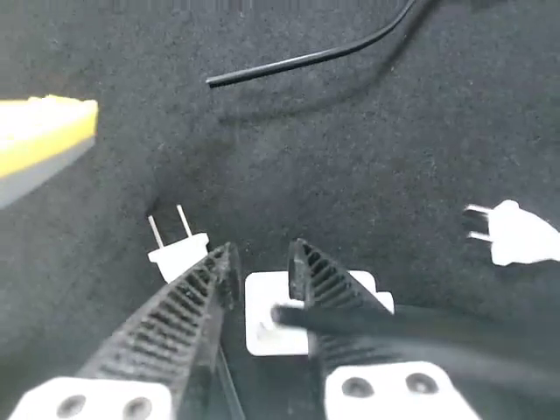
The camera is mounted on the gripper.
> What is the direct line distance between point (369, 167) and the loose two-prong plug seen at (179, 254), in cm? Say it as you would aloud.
Nine centimetres
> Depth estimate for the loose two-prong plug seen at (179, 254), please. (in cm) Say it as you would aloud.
Seventeen centimetres
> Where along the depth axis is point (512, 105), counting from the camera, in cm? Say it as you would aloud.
Seventeen centimetres
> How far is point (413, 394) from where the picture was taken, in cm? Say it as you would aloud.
Seven centimetres
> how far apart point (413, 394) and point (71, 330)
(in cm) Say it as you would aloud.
Fifteen centimetres
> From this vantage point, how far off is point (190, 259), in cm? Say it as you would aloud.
Seventeen centimetres
